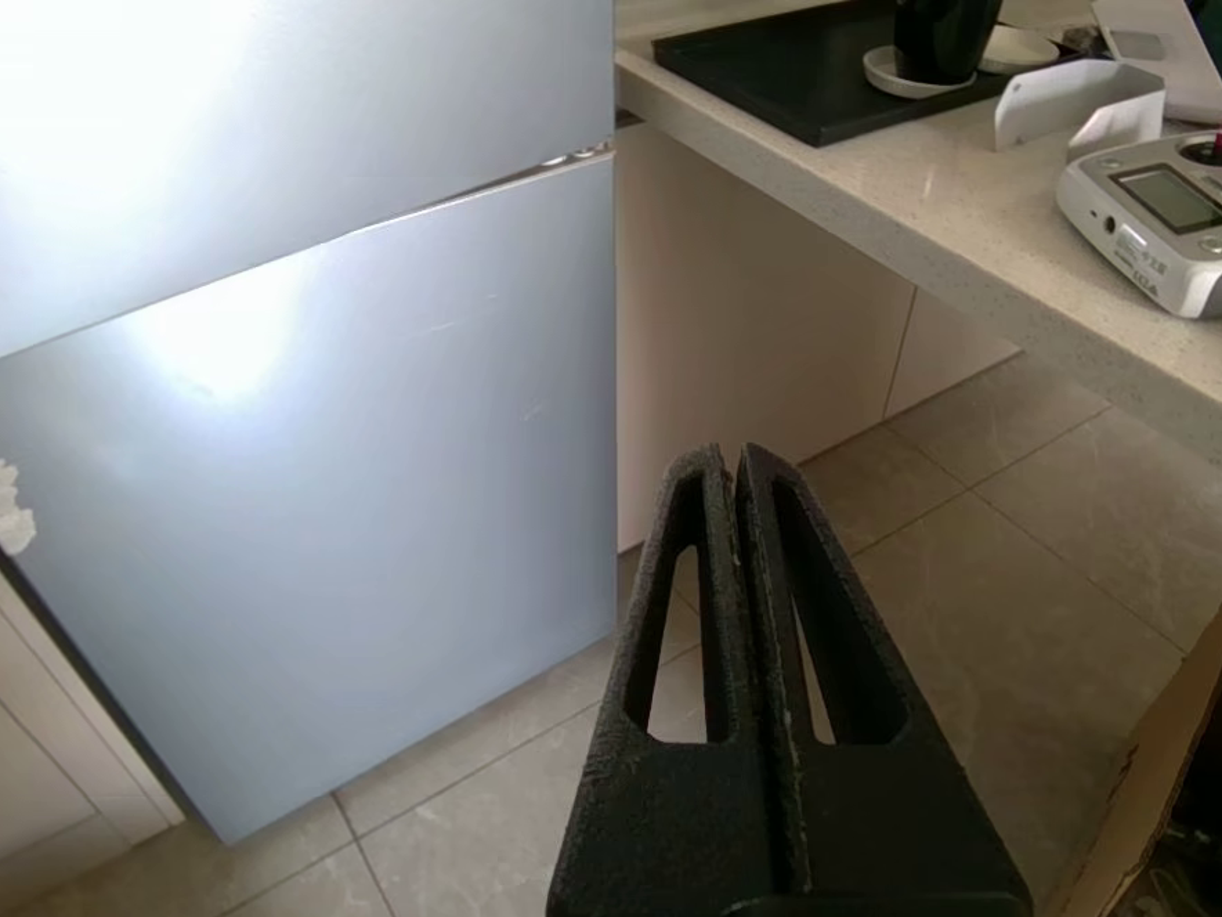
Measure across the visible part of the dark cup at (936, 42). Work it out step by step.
True size ≈ 7.9 cm
Edges: (895, 42), (987, 42)
Apparent size = 987 - 895 = 92 px
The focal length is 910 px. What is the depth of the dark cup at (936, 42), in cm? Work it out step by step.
Depth = focal length × true size / apparent size = 910 × 7.9 / 92 = 78.1 cm
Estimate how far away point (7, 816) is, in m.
1.016
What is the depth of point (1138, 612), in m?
1.459
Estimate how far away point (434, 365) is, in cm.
88.5
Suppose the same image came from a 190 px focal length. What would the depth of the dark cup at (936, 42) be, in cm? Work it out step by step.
Depth = focal length × true size / apparent size = 190 × 7.9 / 92 = 16.3 cm
